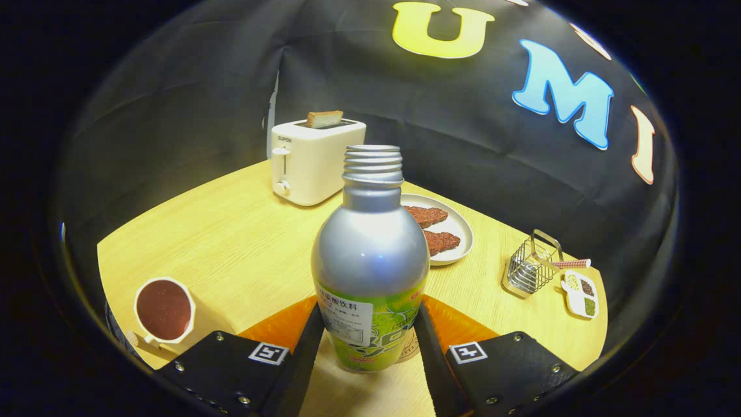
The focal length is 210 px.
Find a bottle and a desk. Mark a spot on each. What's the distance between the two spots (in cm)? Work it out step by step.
Bottle: pixel (370, 264), depth ~ 8.6 cm
Desk: pixel (234, 245), depth ~ 31.5 cm
Difference across the image ~ 24.0 cm
Depth difference = 31.5 - 8.6 = 22.9 cm
Total distance = sqrt(difference across the image**2 + depth difference**2) = sqrt(24.0**2 + 22.9**2) = 33.2 cm
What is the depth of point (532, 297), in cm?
28.0
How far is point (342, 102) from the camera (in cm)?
61.8
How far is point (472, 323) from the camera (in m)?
0.097
